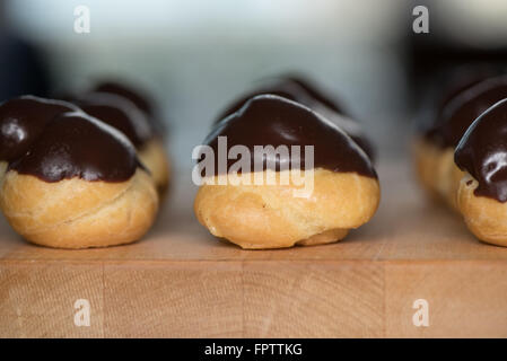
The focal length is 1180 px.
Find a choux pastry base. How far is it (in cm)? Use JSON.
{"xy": [287, 211], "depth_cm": 40.4}
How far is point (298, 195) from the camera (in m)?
0.403
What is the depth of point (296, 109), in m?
0.414
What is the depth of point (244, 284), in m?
0.387
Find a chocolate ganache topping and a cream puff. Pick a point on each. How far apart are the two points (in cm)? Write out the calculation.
Chocolate ganache topping: at (288, 133), depth: about 40.5 cm
Cream puff: at (289, 196), depth: about 40.3 cm
Difference across the image: about 2.2 cm
Depth difference = 40.5 - 40.3 = 0.2 cm
Total distance = sqrt(difference across the image^2 + depth difference^2) = sqrt(2.2^2 + 0.2^2) = 2.2 cm
